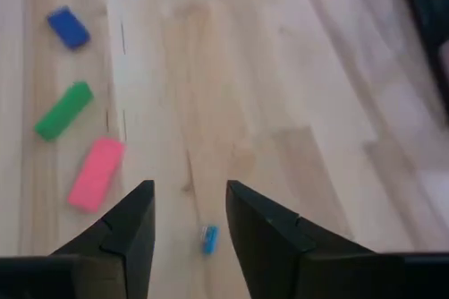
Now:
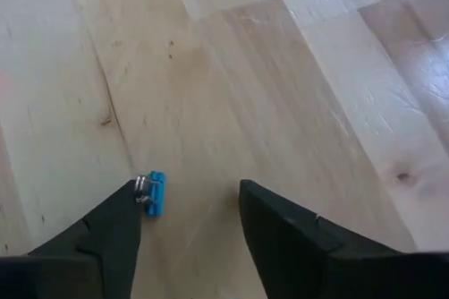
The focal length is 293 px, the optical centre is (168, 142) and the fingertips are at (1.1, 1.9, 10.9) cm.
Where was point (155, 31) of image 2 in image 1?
[225, 136]
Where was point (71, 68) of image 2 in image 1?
[170, 151]
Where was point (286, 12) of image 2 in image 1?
[313, 140]
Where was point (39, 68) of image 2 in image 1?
[151, 148]
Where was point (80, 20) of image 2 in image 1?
[180, 121]
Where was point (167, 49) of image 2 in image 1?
[231, 149]
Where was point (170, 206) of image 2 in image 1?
[219, 248]
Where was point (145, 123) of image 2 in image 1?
[210, 194]
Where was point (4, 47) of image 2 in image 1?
[132, 131]
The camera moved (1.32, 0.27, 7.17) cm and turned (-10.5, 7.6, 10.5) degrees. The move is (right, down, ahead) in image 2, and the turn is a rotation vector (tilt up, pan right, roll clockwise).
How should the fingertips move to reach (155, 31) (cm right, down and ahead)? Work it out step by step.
Match in image 1: (225, 136)
Lens distortion: small
With the camera's turn undone = (225, 136) rotated by (10.5, -7.6, -10.5) degrees = (179, 75)
Parallax in y = 75 - 31 = 44 px
Pixels from centre = 75 - 142 = -67 px
Depth = (focal length × move down - pixels from centre × move ahead) / parallax = (293 × 0.27 - (-67) × 7.17) / 44 = (79.11 - (-480.39)) / 44 = 559.5 / 44 = 12.7 cm
Right of the camera = (x - centre x) × depth / focal length = (155 - 168) × 12.7 / 293 = -0.6 cm
Down from the camera = (y - centre y) × depth / focal length = (31 - 142) × 12.7 / 293 = -4.8 cm
From the fingertips = (right, down, depth) - fingertips = (-0.6, -4.8, 12.7) - (1.1, 1.9, 10.9) = (-1.7, -6.7, 1.8) cm
Between the fingers? no
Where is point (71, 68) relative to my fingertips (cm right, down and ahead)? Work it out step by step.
Match in image 1: (170, 151)
Lens distortion: small
With the camera's turn undone = (170, 151) rotated by (10.5, -7.6, -10.5) degrees = (128, 100)
Parallax in x = 128 - 71 = 57 px
Pixels from centre = 128 - 168 = -40 px
Depth = (focal length × move right - pixels from centre × move ahead) / parallax = (293 × 1.32 - (-40) × 7.17) / 57 = (386.76 - (-286.8)) / 57 = 673.56 / 57 = 11.8 cm
Right of the camera = (x - centre x) × depth / focal length = (71 - 168) × 11.8 / 293 = -3.9 cm
Down from the camera = (y - centre y) × depth / focal length = (68 - 142) × 11.8 / 293 = -3.0 cm
From the fingertips = (right, down, depth) - fingertips = (-3.9, -3.0, 11.8) - (1.1, 1.9, 10.9) = (-5.0, -4.9, 0.9) cm
Between the fingers? no
